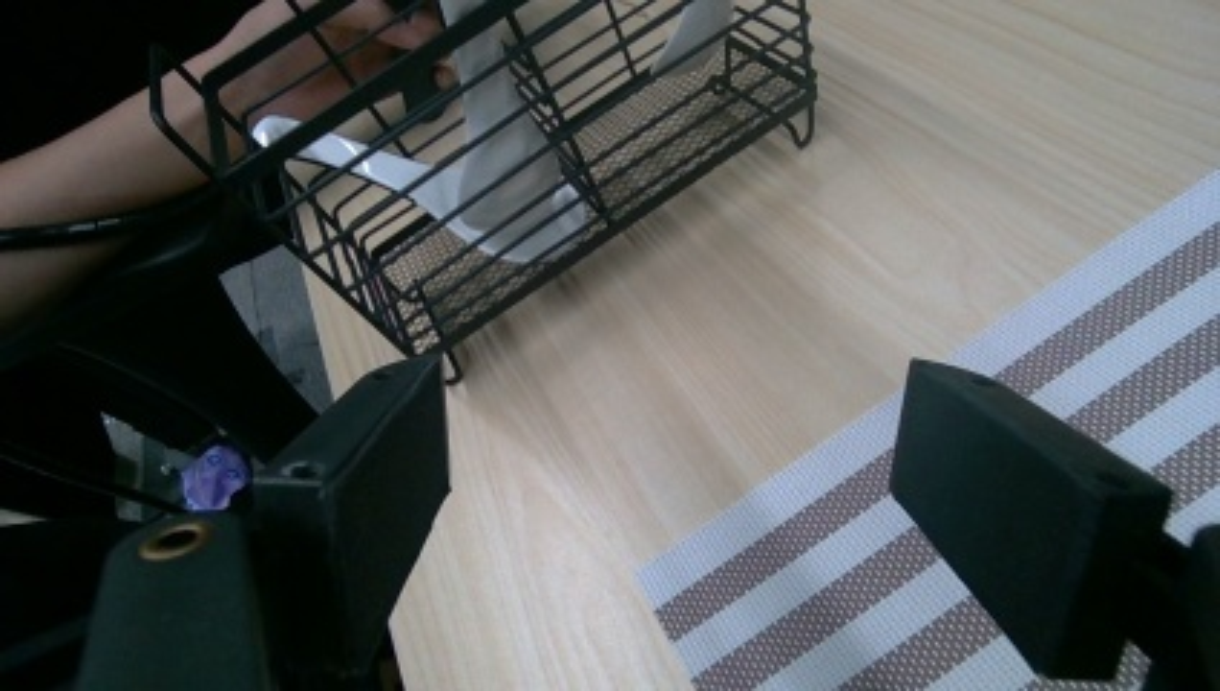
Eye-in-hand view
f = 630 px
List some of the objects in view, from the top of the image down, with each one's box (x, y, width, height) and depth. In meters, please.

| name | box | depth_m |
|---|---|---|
| black wire dish rack | [152, 0, 665, 366] | 0.236 |
| white plastic utensil | [253, 115, 334, 150] | 0.242 |
| striped placemat | [639, 170, 581, 521] | 0.188 |

